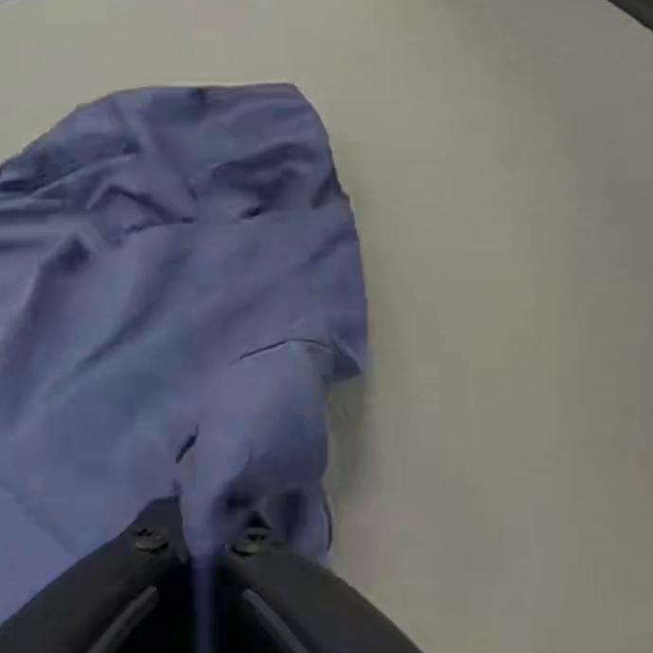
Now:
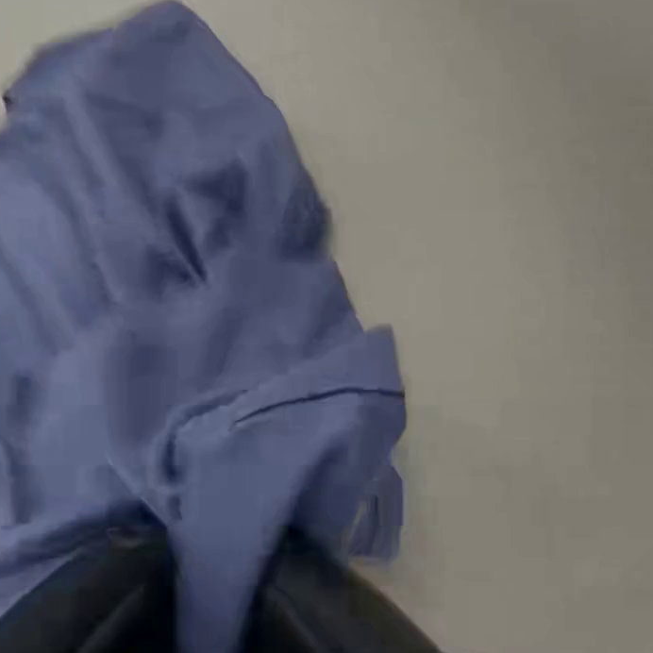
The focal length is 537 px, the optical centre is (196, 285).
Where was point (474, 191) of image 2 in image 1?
[566, 407]
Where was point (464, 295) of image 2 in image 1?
[536, 545]
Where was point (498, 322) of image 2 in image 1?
[566, 581]
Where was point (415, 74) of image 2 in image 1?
[515, 231]
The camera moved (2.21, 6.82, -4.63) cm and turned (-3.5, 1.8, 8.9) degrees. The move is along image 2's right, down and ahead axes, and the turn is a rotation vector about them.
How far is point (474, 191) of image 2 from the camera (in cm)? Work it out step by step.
Match in image 1: (566, 407)
Lens distortion: too large to triangulate
Estimated depth ≈ 26.4 cm
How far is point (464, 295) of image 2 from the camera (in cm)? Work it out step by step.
Match in image 1: (536, 545)
Lens distortion: too large to triangulate
Estimated depth ≈ 23.1 cm
